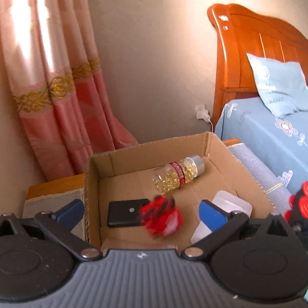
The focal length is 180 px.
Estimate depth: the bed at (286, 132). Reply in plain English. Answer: From where the picture was taken, the bed at (286, 132) is about 68.5 cm away.
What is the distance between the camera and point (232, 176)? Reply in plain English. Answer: Looking through the camera, point (232, 176) is about 29.7 cm away.
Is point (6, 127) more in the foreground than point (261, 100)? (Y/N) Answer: Y
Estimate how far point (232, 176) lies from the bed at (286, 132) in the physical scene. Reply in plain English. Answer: A string stretched from the bed at (286, 132) to point (232, 176) would measure 65.7 cm.
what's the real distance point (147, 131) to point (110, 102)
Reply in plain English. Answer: The segment joining point (147, 131) and point (110, 102) has a length of 31.3 cm.
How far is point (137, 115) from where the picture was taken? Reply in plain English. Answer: The camera's distance to point (137, 115) comes out to 106.1 cm.
